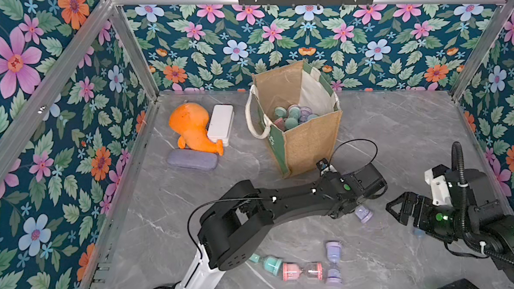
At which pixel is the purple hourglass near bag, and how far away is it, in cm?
(305, 111), 106.9 cm
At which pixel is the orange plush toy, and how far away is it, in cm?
(189, 121), 104.1 cm
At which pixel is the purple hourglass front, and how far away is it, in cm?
(333, 248), 84.0 cm
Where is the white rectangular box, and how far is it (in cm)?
(221, 119), 108.9 cm
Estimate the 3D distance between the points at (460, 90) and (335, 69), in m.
0.497
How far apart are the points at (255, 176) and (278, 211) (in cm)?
49.6
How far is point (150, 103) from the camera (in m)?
1.265
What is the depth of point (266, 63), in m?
1.165
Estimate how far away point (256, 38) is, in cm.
108.4
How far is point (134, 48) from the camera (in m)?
1.077
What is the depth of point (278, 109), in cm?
112.6
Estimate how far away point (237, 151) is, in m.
1.063
